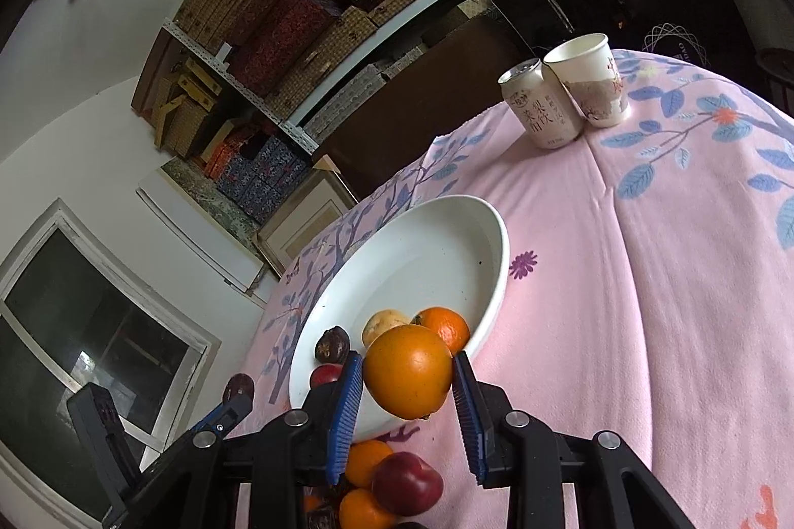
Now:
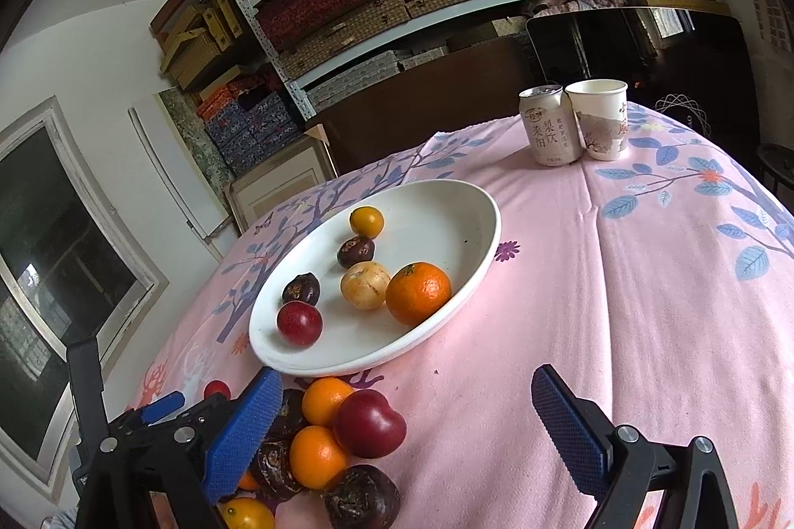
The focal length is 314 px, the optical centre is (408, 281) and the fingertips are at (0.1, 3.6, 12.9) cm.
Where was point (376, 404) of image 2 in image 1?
[409, 466]
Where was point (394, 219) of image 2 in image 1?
[406, 250]
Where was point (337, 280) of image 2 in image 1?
[360, 333]
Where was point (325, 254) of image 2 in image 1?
[349, 300]
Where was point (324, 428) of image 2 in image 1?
[366, 490]
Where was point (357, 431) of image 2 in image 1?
[394, 494]
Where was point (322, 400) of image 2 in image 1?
[360, 465]
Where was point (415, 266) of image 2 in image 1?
[424, 315]
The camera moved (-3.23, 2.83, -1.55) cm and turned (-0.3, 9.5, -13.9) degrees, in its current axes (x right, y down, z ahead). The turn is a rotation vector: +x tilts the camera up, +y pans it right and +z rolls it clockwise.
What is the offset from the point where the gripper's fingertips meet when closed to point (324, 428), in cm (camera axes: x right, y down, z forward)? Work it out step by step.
Same point in image 1: (366, 490)
Lens distortion: too large to triangulate
Depth ≈ 17.0 cm
Right of the camera ≈ -5.1 cm
Down from the camera ≈ 8.9 cm
Offset = (right, down, depth) - fingertips = (-5.1, 8.9, 17.0) - (0.1, 3.6, 12.9) = (-5.2, 5.3, 4.1) cm
Is that point where the fingertips would close? no
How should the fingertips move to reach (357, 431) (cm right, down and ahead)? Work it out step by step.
Same point in image 1: (394, 494)
Lens distortion: too large to triangulate
Depth ≈ 15.3 cm
Right of the camera ≈ -2.7 cm
Down from the camera ≈ 8.1 cm
Offset = (right, down, depth) - fingertips = (-2.7, 8.1, 15.3) - (0.1, 3.6, 12.9) = (-2.8, 4.5, 2.4) cm
Is that point where the fingertips would close? no
